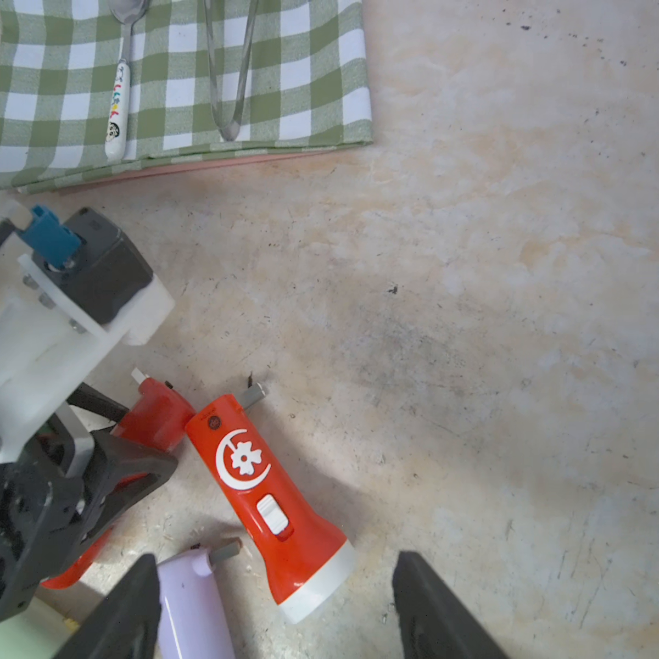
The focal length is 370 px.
left shift needed to align gripper with the red flashlight seen at <307, 552>? Answer yes or no.
No.
How far does the TCP still need to travel forward to reach the level of the red flashlight seen at <307, 552> (cm)? Digits only.
5.9
